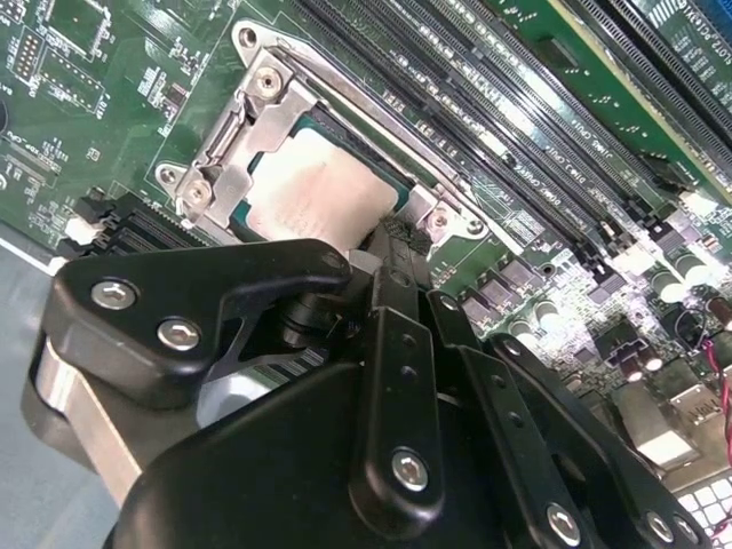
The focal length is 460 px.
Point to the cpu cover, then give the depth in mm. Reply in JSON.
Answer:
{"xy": [246, 127], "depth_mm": 142}

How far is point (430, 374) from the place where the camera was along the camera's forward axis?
0.09 m

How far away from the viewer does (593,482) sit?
0.294 ft

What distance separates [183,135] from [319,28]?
0.06 meters

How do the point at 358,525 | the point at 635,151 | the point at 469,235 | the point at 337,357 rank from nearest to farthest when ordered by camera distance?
1. the point at 358,525
2. the point at 337,357
3. the point at 635,151
4. the point at 469,235

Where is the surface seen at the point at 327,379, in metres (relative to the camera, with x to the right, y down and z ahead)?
(-0.006, 0.019, 0.080)

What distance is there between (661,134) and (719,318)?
0.286 ft

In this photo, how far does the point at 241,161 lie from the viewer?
14.8cm

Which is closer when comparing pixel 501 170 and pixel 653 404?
pixel 501 170

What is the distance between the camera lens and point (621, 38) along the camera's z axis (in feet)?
0.38

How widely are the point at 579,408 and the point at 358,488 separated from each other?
0.07m

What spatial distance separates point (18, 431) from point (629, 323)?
210 mm

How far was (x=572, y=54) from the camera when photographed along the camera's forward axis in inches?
4.24

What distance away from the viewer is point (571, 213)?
0.494 ft

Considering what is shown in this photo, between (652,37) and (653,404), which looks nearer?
(652,37)

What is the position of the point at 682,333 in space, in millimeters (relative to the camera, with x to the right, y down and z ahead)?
(110, 21, 155)

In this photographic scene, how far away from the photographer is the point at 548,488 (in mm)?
70

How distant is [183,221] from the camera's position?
16.3 centimetres
